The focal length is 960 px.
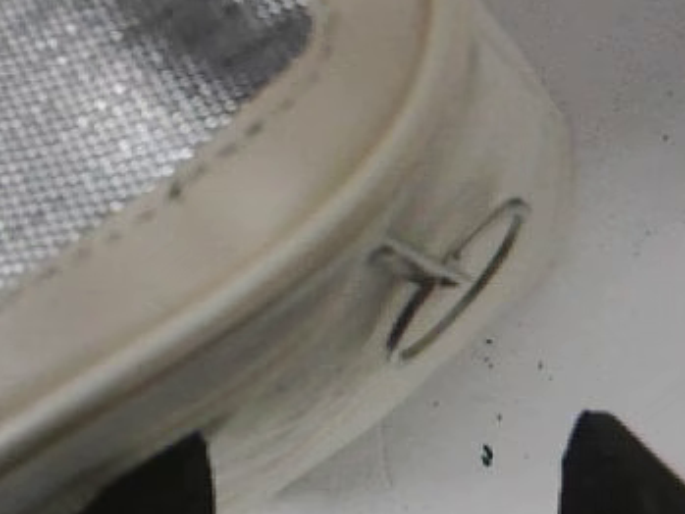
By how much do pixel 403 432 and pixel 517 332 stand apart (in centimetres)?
3.2

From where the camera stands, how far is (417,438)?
7.93 inches

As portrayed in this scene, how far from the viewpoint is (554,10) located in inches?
7.81

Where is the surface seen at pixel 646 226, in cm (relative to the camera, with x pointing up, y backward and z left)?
(0.6, -19.1, -6.1)

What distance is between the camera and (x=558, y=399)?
19.4cm

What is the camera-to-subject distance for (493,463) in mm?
196

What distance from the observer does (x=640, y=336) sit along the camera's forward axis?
0.623ft

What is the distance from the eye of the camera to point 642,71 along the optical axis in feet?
0.633

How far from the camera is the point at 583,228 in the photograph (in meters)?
0.194

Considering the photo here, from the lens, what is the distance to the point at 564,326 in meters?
0.194

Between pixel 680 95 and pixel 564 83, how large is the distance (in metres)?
0.023

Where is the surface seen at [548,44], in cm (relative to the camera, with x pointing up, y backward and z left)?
(4.4, -19.8, -4.2)

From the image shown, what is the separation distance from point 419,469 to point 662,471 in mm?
105

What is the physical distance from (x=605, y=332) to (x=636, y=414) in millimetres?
18

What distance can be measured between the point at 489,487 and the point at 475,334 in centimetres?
3.2

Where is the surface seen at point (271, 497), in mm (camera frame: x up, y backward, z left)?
(-53, -210, 15)

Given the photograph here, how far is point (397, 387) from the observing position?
20.2 centimetres

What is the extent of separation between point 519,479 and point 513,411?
0.014 metres
